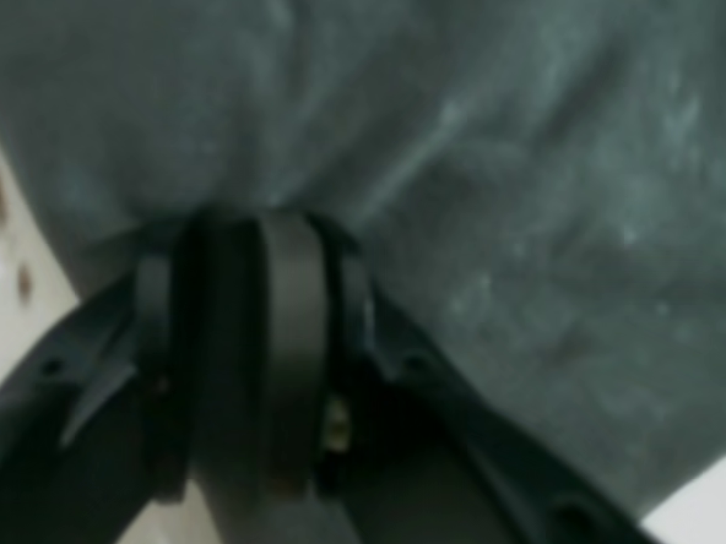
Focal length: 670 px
Input: Which of the two, the surface at (234, 31) or the surface at (563, 429), is further from the camera? Format: JSON
Output: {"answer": "surface at (563, 429)"}
Input: Which of the two, the surface at (530, 44) or the surface at (168, 300), is further from the camera? Format: JSON
Output: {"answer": "surface at (530, 44)"}
Input: What distance separates the surface at (134, 11) from the camera in millimeters? Format: JSON
Output: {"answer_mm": 101}
Input: Depth reading at the surface at (115, 153) in millimeters? Format: JSON
Output: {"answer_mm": 102}
Input: Let me know the depth of the surface at (282, 117). Use millimeters. Format: JSON
Output: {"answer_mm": 114}
